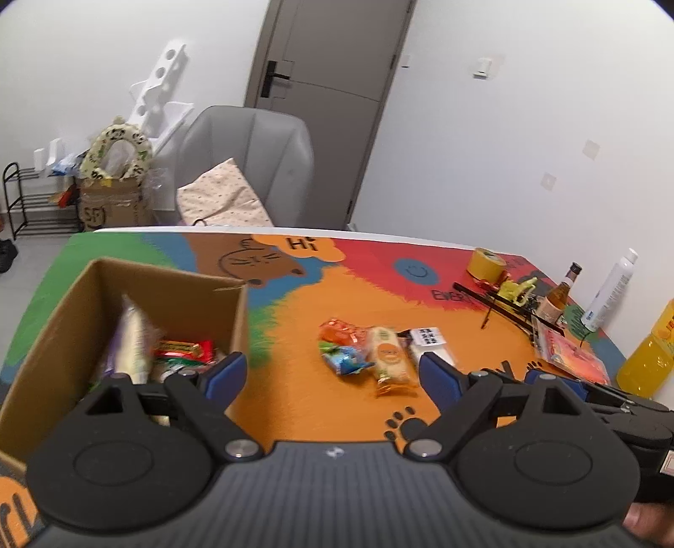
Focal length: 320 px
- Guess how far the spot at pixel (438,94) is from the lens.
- 131.2 centimetres
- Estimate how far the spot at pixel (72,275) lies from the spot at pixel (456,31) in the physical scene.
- 178.3 centimetres
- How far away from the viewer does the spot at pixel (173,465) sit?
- 4.9 centimetres
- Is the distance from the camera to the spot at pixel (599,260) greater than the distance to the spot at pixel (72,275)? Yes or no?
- yes
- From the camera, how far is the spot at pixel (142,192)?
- 142.2 centimetres
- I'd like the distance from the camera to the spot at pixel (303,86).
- 161.4 centimetres
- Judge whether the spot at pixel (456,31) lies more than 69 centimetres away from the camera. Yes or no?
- yes
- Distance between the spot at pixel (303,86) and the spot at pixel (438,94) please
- 80.2 centimetres
